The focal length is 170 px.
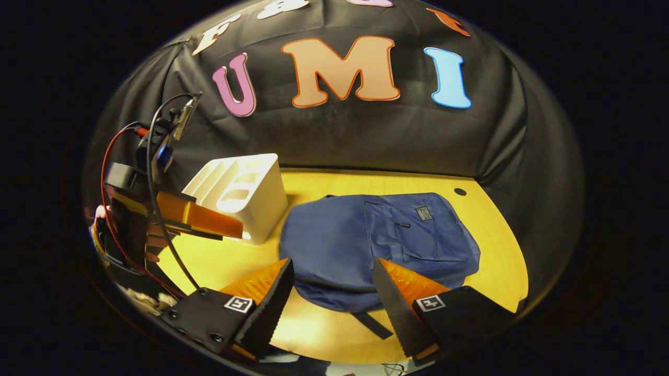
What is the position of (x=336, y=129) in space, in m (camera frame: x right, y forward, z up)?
(0.005, 0.548, 0.252)

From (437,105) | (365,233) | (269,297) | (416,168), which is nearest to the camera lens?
(269,297)

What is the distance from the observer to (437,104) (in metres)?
0.417

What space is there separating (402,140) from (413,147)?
50 millimetres

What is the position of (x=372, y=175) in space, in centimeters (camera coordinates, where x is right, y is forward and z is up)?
(14.7, 64.2, 7.8)

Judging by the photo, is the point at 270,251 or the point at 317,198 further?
the point at 317,198

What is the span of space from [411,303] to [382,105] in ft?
1.874

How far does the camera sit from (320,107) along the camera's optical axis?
497 millimetres

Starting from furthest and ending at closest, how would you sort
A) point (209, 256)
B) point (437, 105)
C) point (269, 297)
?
1. point (437, 105)
2. point (209, 256)
3. point (269, 297)

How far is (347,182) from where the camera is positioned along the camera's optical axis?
1.999ft

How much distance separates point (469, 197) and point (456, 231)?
0.876ft

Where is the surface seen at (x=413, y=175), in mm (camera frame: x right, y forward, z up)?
(313, 622, 78)

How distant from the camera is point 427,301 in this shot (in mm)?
63

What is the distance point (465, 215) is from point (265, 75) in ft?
2.803

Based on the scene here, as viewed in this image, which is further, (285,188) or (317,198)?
(285,188)

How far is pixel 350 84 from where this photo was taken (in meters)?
0.424

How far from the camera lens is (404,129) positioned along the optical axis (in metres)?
0.505

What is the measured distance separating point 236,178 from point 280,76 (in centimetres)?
41.3

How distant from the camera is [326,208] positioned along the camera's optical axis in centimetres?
40.4

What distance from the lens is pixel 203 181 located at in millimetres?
416

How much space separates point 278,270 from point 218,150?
752 mm

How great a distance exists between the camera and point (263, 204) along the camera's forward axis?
37.3 cm

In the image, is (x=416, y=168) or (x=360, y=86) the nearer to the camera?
(x=360, y=86)
